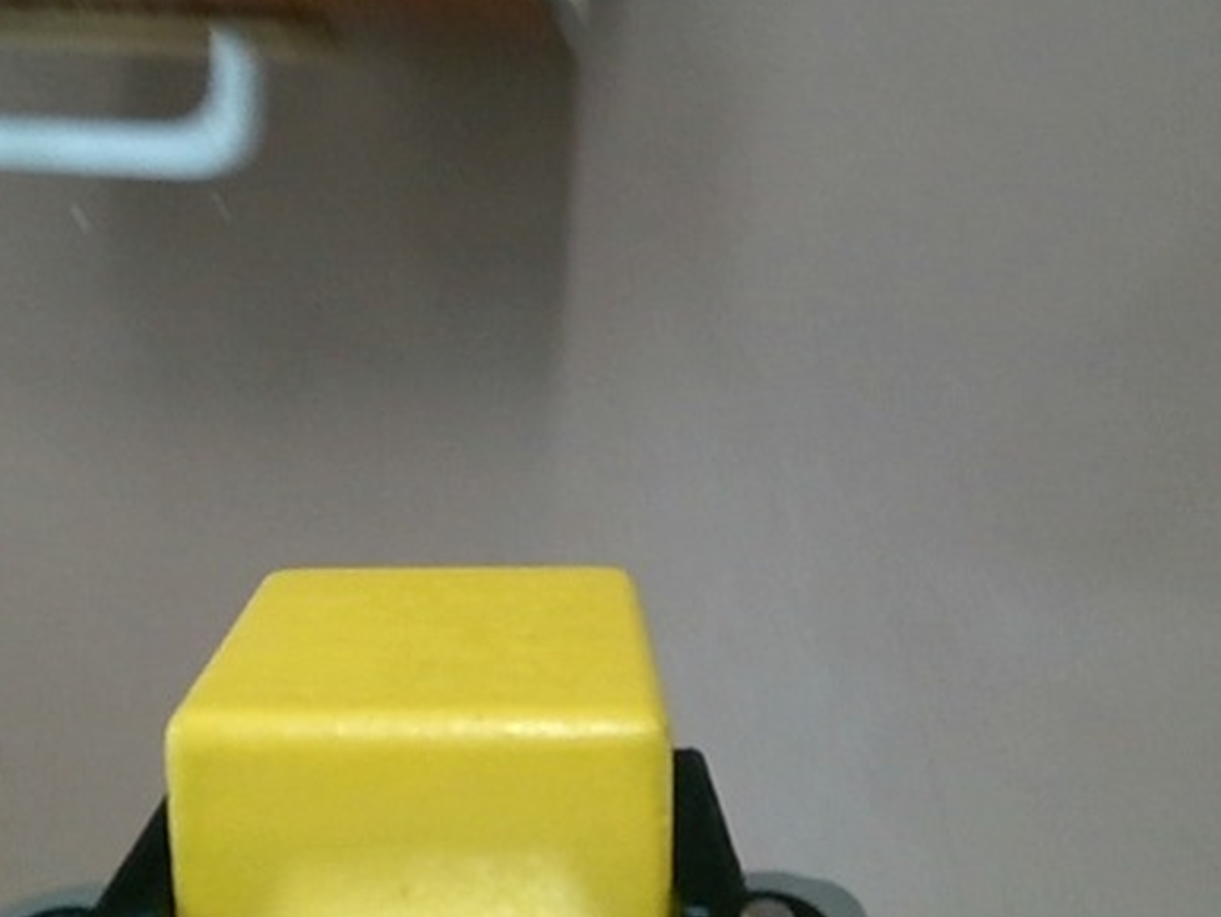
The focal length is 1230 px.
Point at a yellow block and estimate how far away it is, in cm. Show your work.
Pixel: (422, 757)
Edge pixels: (175, 844), (669, 844)
Size in the image = 669 - 175 = 494 px
Real size ≈ 5.1 cm
Distance = focal length · real size / size in the image = 1230 · 5.1 / 494 = 12.7 cm
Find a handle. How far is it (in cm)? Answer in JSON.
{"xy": [194, 147], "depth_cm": 30.2}
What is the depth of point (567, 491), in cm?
44.2
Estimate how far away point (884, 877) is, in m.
0.436
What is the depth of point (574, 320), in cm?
43.7
